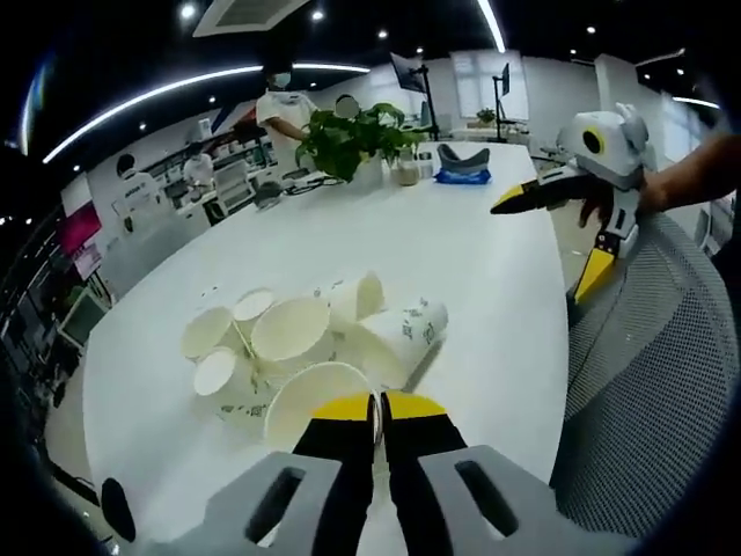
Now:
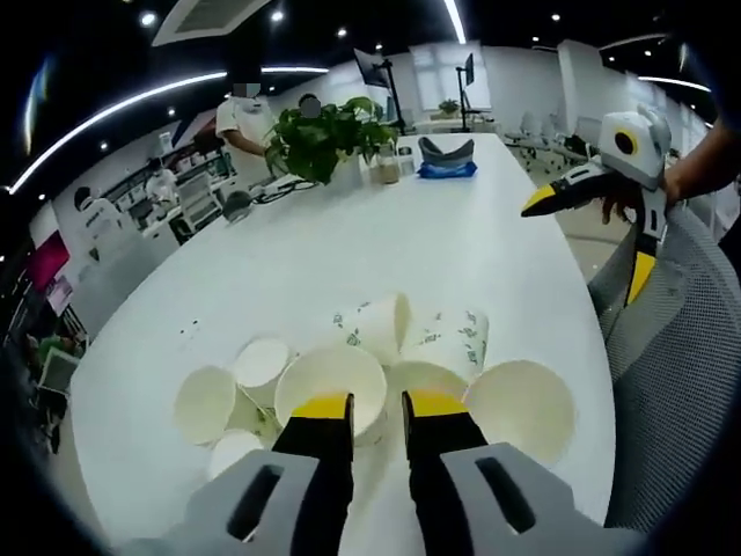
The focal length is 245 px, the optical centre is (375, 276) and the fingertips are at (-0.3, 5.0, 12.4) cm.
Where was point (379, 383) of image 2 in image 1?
[328, 343]
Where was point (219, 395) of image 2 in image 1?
[217, 325]
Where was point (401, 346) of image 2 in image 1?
[360, 320]
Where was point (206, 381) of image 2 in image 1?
[211, 318]
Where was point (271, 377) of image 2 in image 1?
[254, 315]
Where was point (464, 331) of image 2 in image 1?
[409, 311]
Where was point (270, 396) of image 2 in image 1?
[250, 329]
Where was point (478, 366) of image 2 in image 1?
[414, 340]
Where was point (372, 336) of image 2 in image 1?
[338, 305]
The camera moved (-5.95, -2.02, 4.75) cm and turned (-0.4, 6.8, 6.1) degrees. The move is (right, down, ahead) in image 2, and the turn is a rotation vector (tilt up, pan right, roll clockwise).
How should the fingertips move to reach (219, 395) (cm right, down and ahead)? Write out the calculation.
Same point in image 1: (217, 325)
Lens distortion: too large to triangulate
Estimated depth ≈ 13.8 cm
Right of the camera ≈ -11.5 cm
Down from the camera ≈ 8.8 cm
Offset = (right, down, depth) − fingertips = (-11.5, 8.8, 13.8) − (-0.3, 5.0, 12.4) = (-11.2, 3.8, 1.4) cm
Between the fingers? no
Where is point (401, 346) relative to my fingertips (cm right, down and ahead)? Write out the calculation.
Same point in image 1: (360, 320)
Lens distortion: small
Corrected for the turn = (360, 320) rotated by (0.4, -6.8, -6.1) degrees = (335, 322)
Parallax in x = 335 − 401 = -66 px
Pixels from centre = 335 − 375 = -40 px
Depth = (focal length × move right − pixels from centre × move ahead) / parallax = (245 × (-5.95) − (-40) × 4.75) / (-66) = (-1457.75 − (-190)) / (-66) = -1267.75 / (-66) = 19.2 cm
Right of the camera ≈ 2.1 cm
Down from the camera ≈ 5.7 cm
Offset = (right, down, depth) − fingertips = (2.1, 5.7, 19.2) − (-0.3, 5.0, 12.4) = (2.4, 0.7, 6.8) cm
Between the fingers? no
